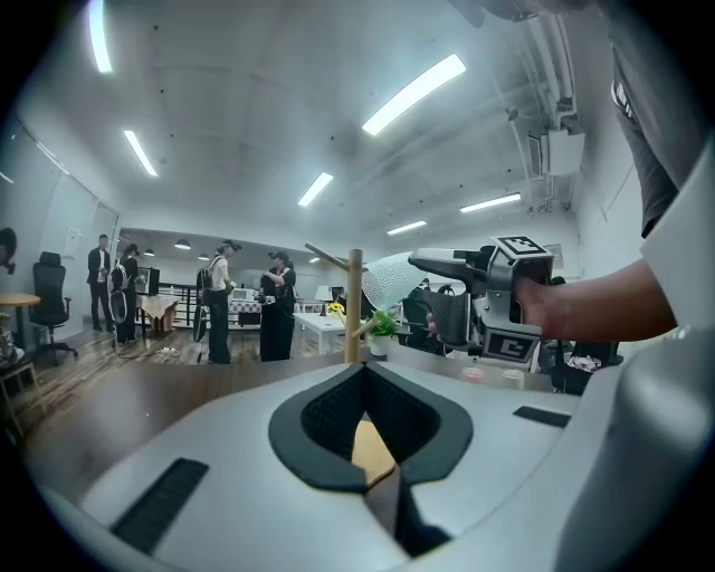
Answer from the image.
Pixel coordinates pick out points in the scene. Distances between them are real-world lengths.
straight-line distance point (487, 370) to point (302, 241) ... 468 cm
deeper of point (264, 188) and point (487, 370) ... Point (264, 188)
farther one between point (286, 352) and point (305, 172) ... Point (305, 172)
